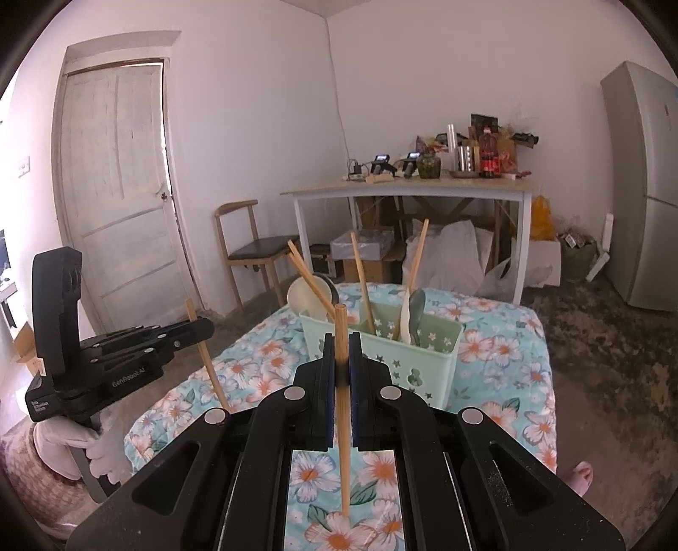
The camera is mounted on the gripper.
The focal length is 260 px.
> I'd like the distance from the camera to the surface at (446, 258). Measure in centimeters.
Roughly 140.8 cm
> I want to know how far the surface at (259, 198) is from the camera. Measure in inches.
Roughly 67.9 in
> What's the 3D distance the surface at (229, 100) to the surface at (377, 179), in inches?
Roughly 51.1 in
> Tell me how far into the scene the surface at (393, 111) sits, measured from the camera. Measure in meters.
Roughly 1.945 m
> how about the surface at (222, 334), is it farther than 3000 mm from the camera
Nope
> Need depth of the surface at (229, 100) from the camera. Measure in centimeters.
Roughly 137.0 cm
